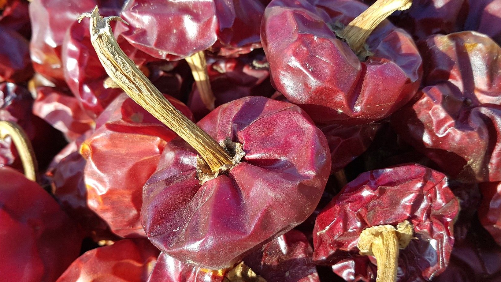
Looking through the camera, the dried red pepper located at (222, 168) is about 0.12 m away.
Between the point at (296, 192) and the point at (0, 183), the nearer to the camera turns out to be the point at (296, 192).
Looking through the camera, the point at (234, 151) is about 0.12 m away.
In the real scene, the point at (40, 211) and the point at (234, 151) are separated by 0.08 m, point to point.
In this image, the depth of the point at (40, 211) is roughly 0.16 m.
